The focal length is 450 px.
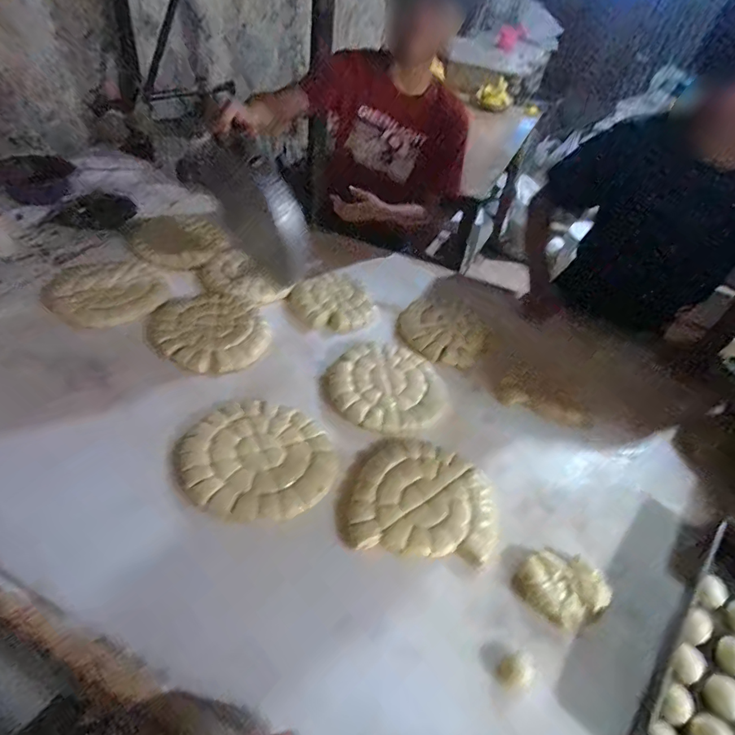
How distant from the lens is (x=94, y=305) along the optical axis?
3.417ft

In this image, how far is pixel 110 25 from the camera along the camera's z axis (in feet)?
5.09

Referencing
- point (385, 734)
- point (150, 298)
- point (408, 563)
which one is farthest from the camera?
point (150, 298)

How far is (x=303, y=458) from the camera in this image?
815 mm

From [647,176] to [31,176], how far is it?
1.71m

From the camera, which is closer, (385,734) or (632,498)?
(385,734)

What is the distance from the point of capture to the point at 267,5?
200.9 cm

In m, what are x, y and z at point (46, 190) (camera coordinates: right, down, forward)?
(-0.978, -0.539, 1.376)

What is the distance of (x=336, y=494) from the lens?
78.0 centimetres

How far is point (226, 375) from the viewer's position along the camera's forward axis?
0.95 m

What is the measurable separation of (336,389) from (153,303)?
49.8 centimetres

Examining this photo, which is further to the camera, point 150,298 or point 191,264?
point 191,264

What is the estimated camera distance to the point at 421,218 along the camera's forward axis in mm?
1429

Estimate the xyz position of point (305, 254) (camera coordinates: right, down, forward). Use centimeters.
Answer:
(-17.3, -31.2, 125.0)

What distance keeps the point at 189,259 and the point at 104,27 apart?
1.01 m

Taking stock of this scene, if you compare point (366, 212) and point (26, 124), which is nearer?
point (366, 212)

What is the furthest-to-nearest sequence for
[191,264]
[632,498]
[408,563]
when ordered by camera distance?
[191,264] > [632,498] > [408,563]

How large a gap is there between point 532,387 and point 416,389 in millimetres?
270

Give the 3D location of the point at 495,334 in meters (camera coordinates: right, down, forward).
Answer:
(0.313, -0.081, 1.101)

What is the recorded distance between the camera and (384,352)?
3.344 feet

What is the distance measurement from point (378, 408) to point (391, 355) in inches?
6.01

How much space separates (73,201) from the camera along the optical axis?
4.372 feet

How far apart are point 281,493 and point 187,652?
260 mm
